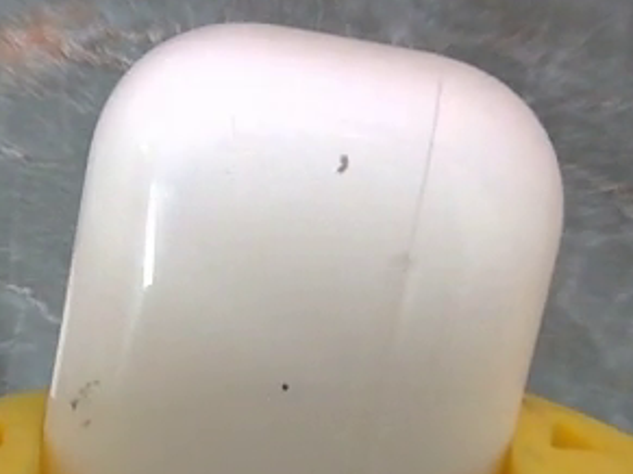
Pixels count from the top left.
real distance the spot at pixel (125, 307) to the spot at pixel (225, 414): 0.013 meters
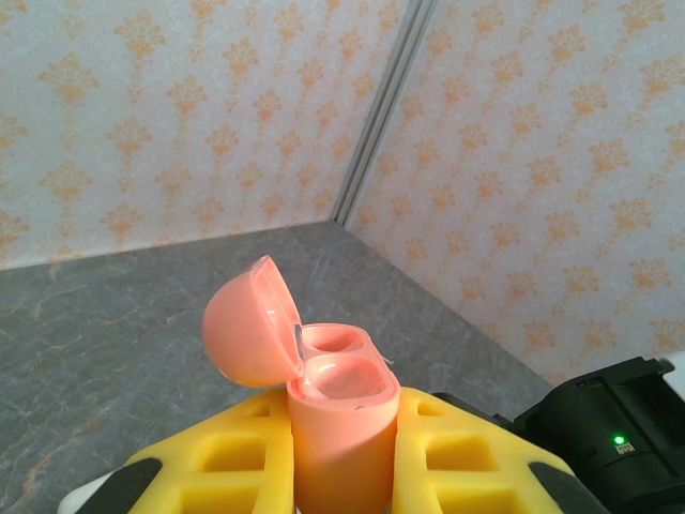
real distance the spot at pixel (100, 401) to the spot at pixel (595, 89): 0.769 meters
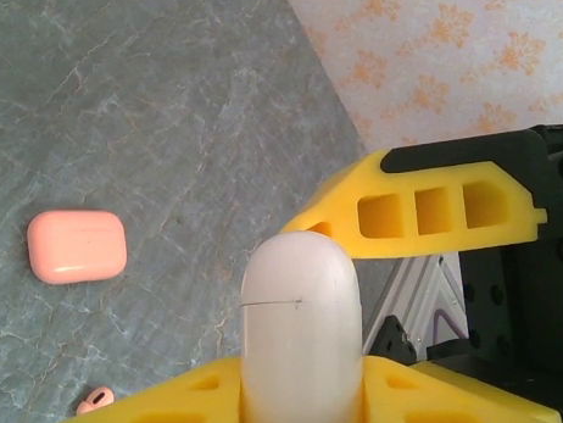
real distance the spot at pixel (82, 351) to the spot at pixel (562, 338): 0.266 meters
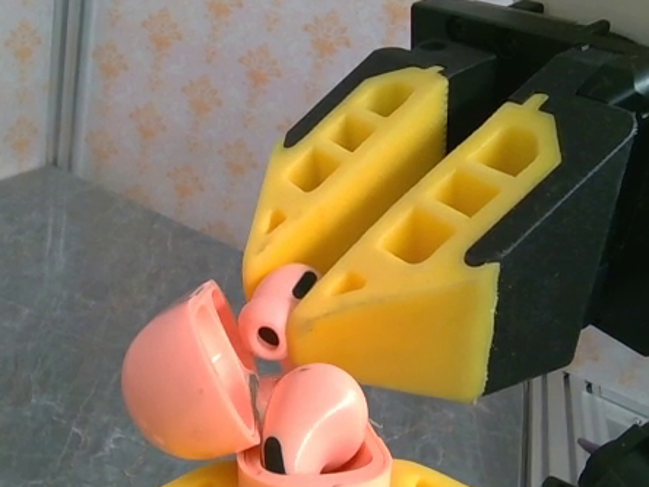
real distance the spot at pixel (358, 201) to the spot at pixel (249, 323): 0.037 meters
